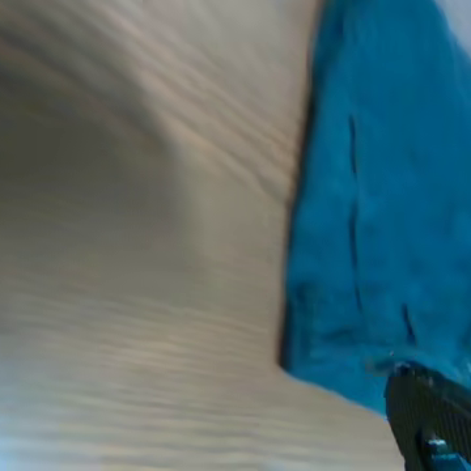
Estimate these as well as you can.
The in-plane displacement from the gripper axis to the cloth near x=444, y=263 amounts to 24 cm to the right and 12 cm down.
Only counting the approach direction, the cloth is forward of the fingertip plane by 27 cm.
